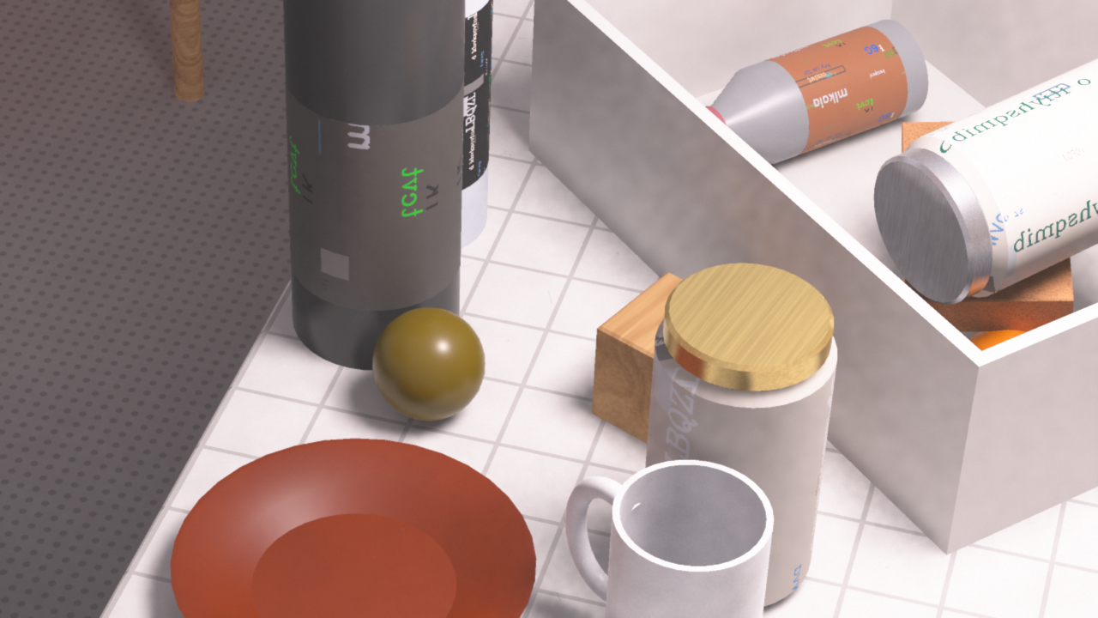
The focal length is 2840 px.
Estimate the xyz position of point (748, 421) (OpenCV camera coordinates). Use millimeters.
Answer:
(88, 50, 1256)

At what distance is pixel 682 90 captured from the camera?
1.46m

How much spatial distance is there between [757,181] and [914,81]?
235 mm

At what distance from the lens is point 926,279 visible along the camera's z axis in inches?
54.56

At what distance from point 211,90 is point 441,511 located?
4.614 feet

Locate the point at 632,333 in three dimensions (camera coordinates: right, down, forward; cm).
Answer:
(4.1, 1.2, 140.3)

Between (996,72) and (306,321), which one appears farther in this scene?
(996,72)

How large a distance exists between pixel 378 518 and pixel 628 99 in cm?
27.5

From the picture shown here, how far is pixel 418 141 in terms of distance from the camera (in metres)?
1.38

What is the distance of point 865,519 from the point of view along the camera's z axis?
54.76 inches

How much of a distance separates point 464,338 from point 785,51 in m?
0.36

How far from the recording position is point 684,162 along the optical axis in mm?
1469

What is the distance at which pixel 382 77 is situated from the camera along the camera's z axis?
1349 mm

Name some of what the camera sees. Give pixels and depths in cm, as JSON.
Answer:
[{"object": "ball", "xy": [429, 364], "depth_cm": 139.8}, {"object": "mug", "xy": [678, 531], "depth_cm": 129.1}]

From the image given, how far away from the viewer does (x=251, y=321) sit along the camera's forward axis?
2.45 meters

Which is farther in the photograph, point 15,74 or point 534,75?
point 15,74

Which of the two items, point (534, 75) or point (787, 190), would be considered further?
point (534, 75)

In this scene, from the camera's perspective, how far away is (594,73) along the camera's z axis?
59.86 inches
